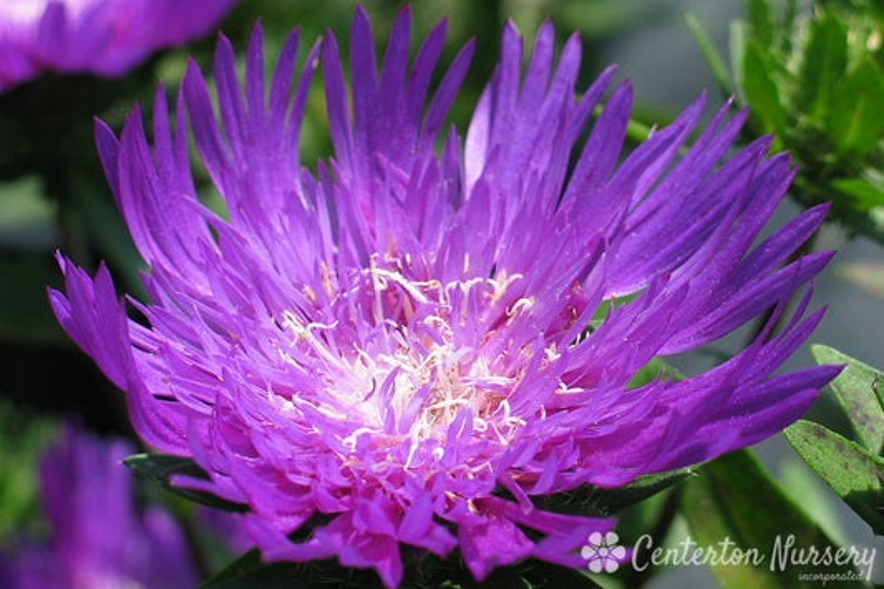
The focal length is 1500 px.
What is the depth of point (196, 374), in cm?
14.1
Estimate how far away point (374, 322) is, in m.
0.163
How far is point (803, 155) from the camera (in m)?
0.167
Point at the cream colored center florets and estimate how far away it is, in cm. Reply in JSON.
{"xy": [413, 364], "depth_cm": 15.9}
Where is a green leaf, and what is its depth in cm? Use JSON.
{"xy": [178, 467], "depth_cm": 13.1}
